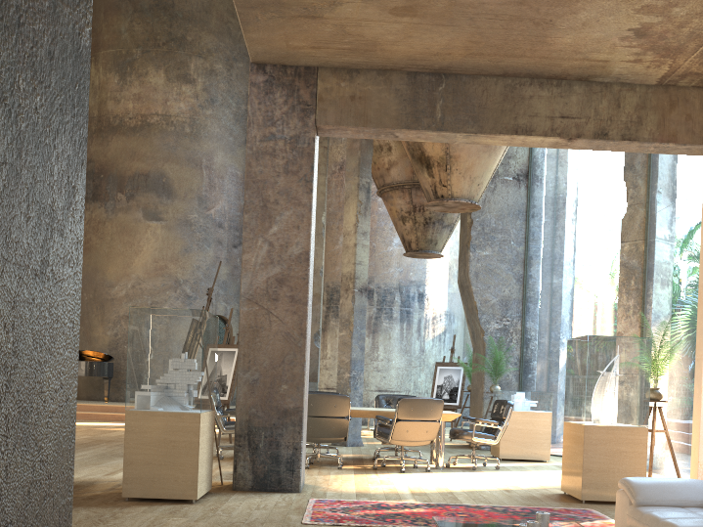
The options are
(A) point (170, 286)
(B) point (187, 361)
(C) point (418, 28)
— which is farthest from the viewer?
(B) point (187, 361)

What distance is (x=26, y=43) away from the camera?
3.33ft

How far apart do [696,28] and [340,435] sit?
5549 millimetres

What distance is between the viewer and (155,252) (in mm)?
21426

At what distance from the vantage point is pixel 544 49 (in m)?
7.44

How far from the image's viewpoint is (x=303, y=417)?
7.67 metres

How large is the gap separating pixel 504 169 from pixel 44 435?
13970 mm

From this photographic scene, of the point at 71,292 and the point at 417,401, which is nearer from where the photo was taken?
the point at 71,292

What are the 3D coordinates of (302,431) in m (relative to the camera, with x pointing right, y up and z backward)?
(-0.44, -1.51, -7.65)

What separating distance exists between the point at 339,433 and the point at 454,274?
13024mm

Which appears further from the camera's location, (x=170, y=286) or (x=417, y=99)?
(x=170, y=286)

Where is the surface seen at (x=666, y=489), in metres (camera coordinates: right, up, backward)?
(1.84, -1.31, -4.84)

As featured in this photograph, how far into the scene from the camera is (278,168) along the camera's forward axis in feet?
26.2

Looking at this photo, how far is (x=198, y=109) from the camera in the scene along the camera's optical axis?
2217 cm

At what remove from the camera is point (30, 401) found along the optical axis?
1.01 metres

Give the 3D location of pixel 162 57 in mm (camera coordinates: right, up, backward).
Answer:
(-4595, 4955, -22099)

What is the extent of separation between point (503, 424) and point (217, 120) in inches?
555

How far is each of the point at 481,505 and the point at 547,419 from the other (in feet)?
17.0

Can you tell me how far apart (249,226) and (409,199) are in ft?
30.5

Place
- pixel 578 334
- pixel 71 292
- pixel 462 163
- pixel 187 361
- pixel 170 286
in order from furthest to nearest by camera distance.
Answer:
pixel 578 334 > pixel 187 361 > pixel 170 286 > pixel 462 163 > pixel 71 292

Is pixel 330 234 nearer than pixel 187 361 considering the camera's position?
Yes

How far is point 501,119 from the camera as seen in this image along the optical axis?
8.04 meters

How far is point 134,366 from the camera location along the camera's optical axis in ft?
138
